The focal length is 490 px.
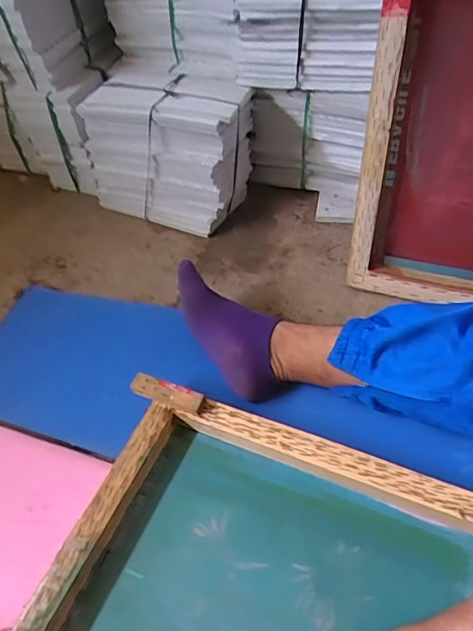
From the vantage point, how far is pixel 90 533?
57.1 centimetres

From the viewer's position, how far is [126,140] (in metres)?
0.90

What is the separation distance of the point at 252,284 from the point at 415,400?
371 mm

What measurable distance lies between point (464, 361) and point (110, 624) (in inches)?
19.09

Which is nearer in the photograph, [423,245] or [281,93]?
[423,245]

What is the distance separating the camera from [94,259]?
0.94 metres

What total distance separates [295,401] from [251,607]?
0.26 m

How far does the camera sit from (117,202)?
3.332ft

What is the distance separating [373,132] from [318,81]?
24.8 cm

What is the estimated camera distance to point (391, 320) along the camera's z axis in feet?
1.96

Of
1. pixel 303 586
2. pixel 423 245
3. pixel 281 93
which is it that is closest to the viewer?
pixel 303 586

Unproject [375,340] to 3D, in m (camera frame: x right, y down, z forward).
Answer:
(0.170, 0.031, 0.600)

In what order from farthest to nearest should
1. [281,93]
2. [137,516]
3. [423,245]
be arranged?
[281,93] → [423,245] → [137,516]

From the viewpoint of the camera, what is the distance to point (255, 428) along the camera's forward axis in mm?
628

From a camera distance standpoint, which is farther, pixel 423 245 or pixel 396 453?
pixel 423 245

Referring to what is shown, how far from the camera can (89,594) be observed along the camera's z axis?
55.8 cm

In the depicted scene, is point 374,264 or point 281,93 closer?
point 374,264

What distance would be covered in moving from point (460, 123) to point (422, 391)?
38.3 centimetres

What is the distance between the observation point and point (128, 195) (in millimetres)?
986

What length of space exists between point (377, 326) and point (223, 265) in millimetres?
362

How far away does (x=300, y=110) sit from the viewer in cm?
92.4

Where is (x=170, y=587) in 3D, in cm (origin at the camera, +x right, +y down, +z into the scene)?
(-7.4, 30.7, 55.8)

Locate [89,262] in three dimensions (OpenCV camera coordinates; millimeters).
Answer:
(-279, -100, 938)
